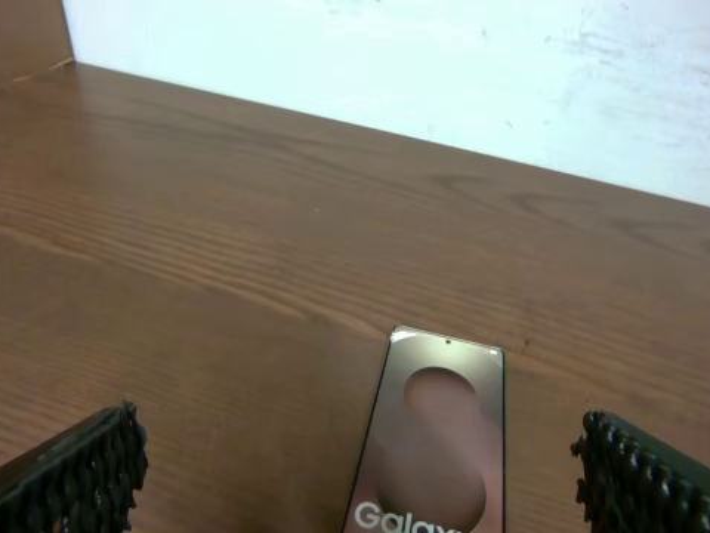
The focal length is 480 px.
Q1. Does the hand have to go higher or lower in its camera image to point at the phone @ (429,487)?
A1. Go down.

Q2. So is the phone left of the fingers, or right of them?
A2. From what I can see, right.

Q3. how far away is the phone from the camera in this shot
A3. The phone sits about 24.7 cm away.

